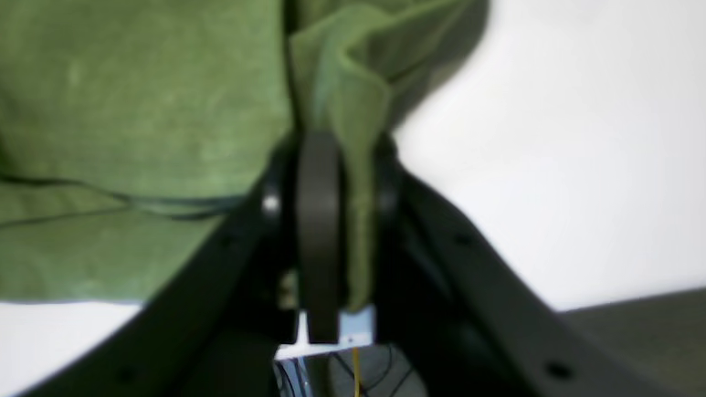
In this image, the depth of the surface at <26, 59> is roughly 165 mm.
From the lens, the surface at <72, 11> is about 161 mm away.
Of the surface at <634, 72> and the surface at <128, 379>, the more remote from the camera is the surface at <634, 72>.
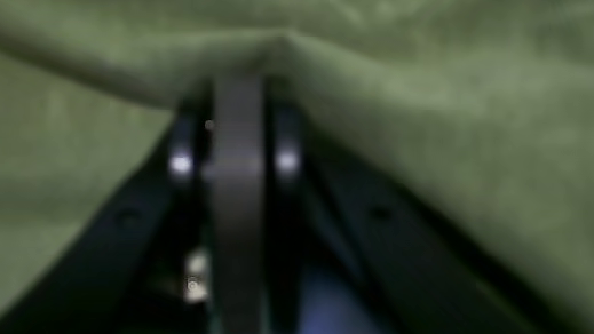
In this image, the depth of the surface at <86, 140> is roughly 133 mm.
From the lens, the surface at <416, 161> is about 114 mm away.
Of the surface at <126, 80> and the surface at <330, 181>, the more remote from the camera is the surface at <126, 80>.
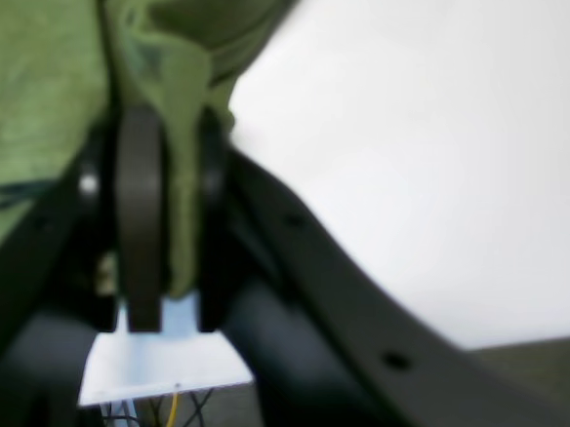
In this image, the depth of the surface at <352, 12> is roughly 142 mm.
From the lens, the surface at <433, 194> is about 147 mm away.
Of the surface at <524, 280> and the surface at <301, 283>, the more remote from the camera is the surface at <524, 280>.
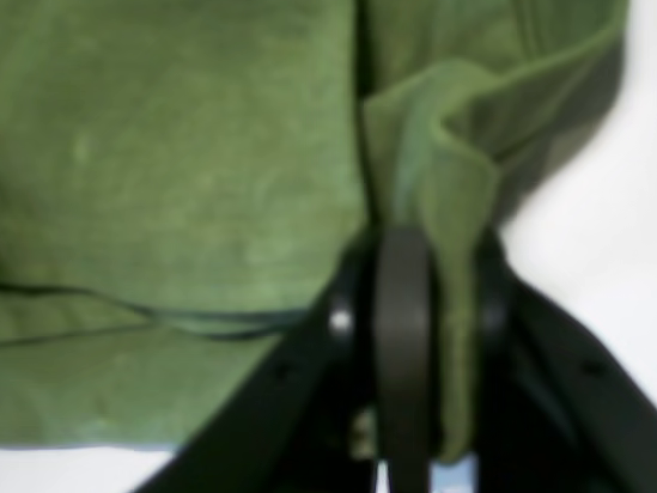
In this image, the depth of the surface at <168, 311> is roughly 165 mm.
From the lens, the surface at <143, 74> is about 175 mm away.
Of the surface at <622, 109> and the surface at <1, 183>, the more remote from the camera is the surface at <1, 183>.
